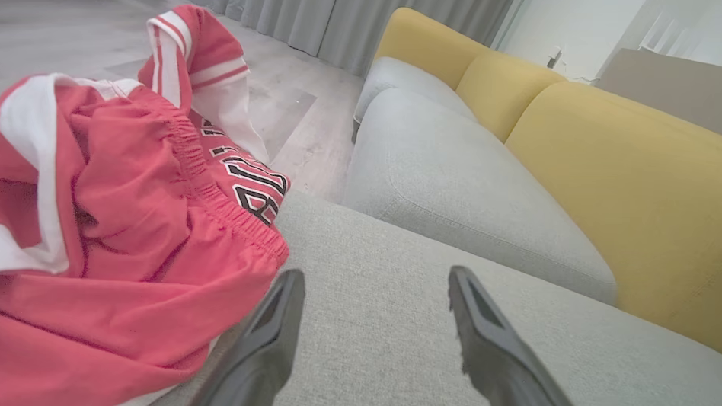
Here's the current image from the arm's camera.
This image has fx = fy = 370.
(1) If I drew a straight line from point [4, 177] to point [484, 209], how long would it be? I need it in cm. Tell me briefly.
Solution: Roughly 67.8 cm.
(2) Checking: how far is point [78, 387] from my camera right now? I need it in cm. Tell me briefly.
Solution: Depth: 15.3 cm.
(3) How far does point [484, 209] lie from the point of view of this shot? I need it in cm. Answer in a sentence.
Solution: It's roughly 72.4 cm from the lens.
